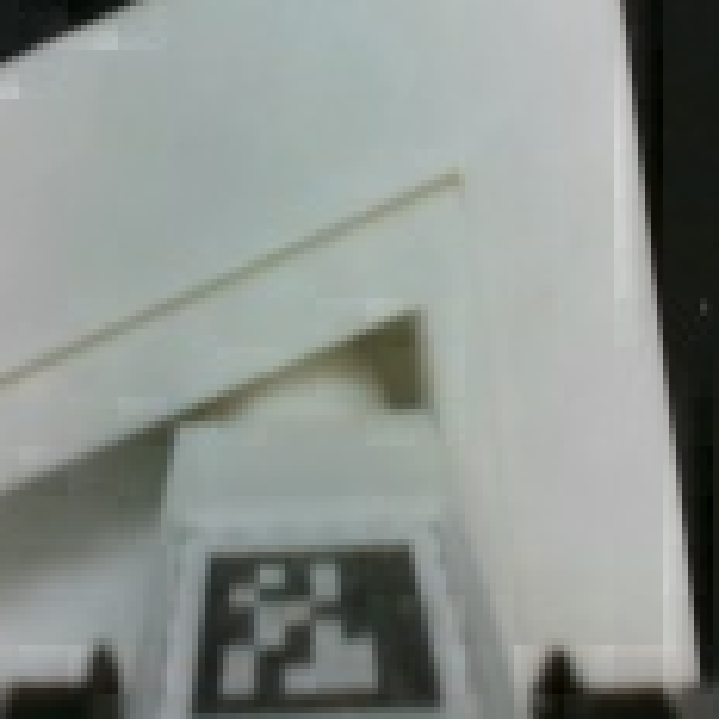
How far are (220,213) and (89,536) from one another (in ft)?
0.154

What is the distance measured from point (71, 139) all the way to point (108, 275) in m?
0.010

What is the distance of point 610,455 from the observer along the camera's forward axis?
0.121 meters

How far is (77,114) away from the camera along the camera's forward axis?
111 millimetres

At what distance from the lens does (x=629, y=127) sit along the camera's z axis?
0.381 ft

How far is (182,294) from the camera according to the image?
0.379 ft

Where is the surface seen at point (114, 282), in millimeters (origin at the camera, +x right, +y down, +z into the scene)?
(-29, -5, 115)

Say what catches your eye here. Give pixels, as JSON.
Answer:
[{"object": "leg", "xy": [313, 660]}]

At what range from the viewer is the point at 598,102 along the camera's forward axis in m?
0.115

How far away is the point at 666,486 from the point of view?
0.122 meters

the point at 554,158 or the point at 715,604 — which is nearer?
the point at 554,158

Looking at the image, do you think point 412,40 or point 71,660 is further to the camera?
point 71,660

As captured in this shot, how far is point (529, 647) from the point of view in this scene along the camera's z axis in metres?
0.123

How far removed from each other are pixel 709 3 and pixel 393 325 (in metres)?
0.057

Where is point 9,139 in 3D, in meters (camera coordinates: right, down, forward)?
(-0.041, -0.014, 0.111)

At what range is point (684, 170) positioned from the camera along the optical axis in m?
0.146
